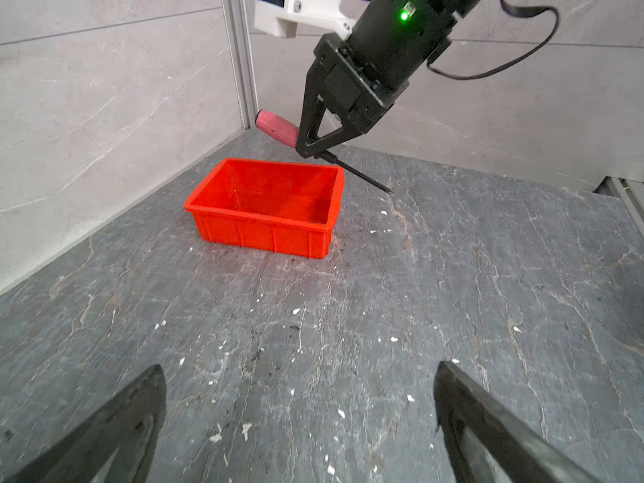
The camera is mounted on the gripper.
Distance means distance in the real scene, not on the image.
measured distance the spot at <475, 202> to the spot at <162, 207>	518 mm.
more remote of the spot at <162, 207> and the spot at <13, 443>	The spot at <162, 207>.
how much farther the spot at <223, 281> is than the spot at <258, 359>	65 mm.
